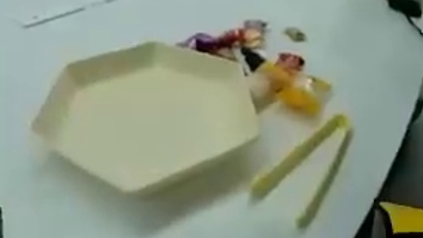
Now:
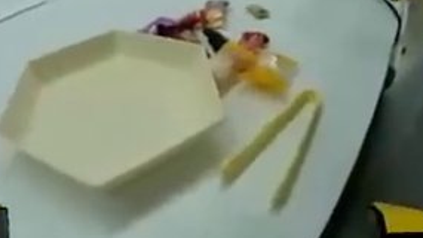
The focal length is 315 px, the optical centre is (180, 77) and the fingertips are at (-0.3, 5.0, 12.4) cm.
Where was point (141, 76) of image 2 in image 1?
[178, 88]
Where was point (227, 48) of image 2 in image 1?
[264, 68]
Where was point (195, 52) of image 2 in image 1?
[232, 69]
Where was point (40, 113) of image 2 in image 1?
[75, 116]
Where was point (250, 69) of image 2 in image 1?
[285, 89]
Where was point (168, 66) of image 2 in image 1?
[206, 80]
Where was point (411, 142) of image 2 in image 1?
out of view
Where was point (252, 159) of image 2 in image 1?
[282, 178]
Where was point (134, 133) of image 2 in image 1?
[169, 143]
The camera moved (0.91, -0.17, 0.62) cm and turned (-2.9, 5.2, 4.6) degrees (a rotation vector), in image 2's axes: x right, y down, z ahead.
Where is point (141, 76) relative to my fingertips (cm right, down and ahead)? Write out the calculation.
Match in image 1: (178, 88)
Lens distortion: small
Without the rotation = (178, 88) rotated by (2.9, -5.2, -4.6) degrees = (150, 73)
Disparity in x = 150 - 141 = 9 px, too small to triangulate
Depth ~ 34.6 cm
Right of the camera = (x - centre x) * depth / focal length = (141 - 180) * 34.6 / 315 = -4.3 cm
Down from the camera = (y - centre y) * depth / focal length = (76 - 77) * 34.6 / 315 = -0.1 cm
Offset = (right, down, depth) - fingertips = (-4.3, -0.1, 34.6) - (-0.3, 5.0, 12.4) = (-4.0, -5.1, 22.2) cm
Would closing now pinch that exact spot? no
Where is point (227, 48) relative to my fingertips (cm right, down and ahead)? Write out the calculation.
Match in image 1: (264, 68)
Lens distortion: small
Without the rotation = (264, 68) rotated by (2.9, -5.2, -4.6) degrees = (233, 47)
Disparity in x = 233 - 227 = 6 px, too small to triangulate
Depth ~ 35.6 cm
Right of the camera ~ 5.4 cm
Down from the camera ~ -3.4 cm
Offset = (right, down, depth) - fingertips = (5.4, -3.4, 35.6) - (-0.3, 5.0, 12.4) = (5.7, -8.4, 23.2) cm
Would closing now pinch that exact spot? no
